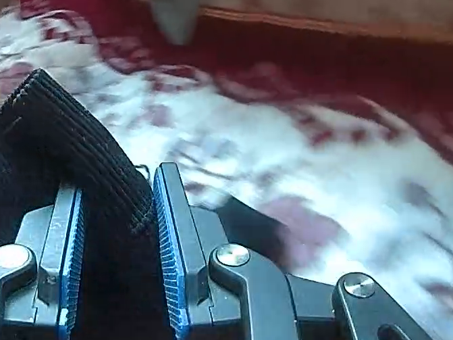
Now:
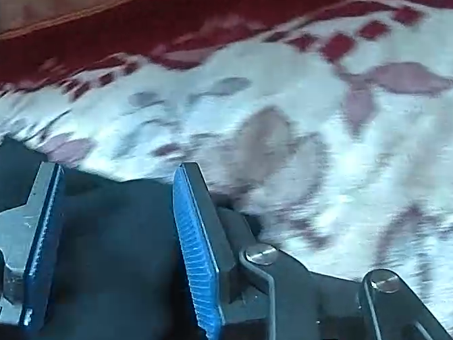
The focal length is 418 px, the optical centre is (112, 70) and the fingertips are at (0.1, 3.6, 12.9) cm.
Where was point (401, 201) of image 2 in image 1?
out of view
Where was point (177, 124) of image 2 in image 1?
out of view
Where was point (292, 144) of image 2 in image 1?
out of view
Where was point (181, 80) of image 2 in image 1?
out of view
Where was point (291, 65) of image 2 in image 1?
out of view
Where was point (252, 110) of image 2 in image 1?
out of view
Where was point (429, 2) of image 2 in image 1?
out of view
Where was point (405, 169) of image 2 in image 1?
out of view
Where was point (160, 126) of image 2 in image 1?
[437, 247]
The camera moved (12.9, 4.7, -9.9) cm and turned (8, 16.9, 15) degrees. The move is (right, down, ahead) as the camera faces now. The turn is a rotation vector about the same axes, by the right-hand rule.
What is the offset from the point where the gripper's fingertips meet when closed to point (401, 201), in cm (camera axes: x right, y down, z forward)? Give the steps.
Match in image 1: out of view, so can't triangulate
Estimated depth ≈ 16.4 cm
Right of the camera ≈ 14.4 cm
Down from the camera ≈ 6.5 cm
From the fingertips = (right, down, depth) − fingertips = (14.4, 6.5, 16.4) − (0.1, 3.6, 12.9) = (14.3, 2.9, 3.5) cm
Between the fingers? no
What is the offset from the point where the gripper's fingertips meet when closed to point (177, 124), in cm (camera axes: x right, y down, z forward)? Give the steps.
Match in image 1: out of view, so can't triangulate
Estimated depth ≈ 31.2 cm
Right of the camera = (x − centre x) × depth / focal length = (177 − 112) × 31.2 / 418 = 4.9 cm
Down from the camera = (y − centre y) × depth / focal length = (124 − 70) × 31.2 / 418 = 4.0 cm
From the fingertips = (right, down, depth) − fingertips = (4.9, 4.0, 31.2) − (0.1, 3.6, 12.9) = (4.8, 0.4, 18.3) cm
Between the fingers? no
